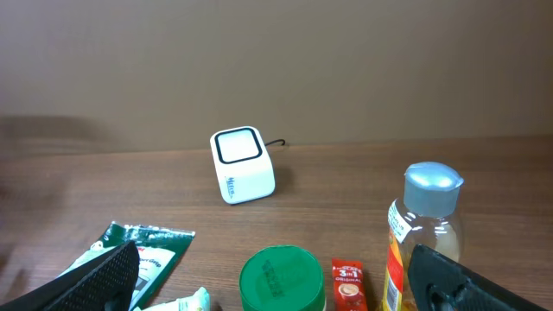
Determine if the end effector, advanced 0.1 metres along its pointing direction, would still be short of the pale green packet. Answer yes or no.

yes

What's the sideways correction so the jaws line up with the pale green packet?

That's 0.155 metres left.

Is the white scanner beyond where the jaws end up after a 0.2 metres advance along their pointing direction? Answer yes or no.

yes

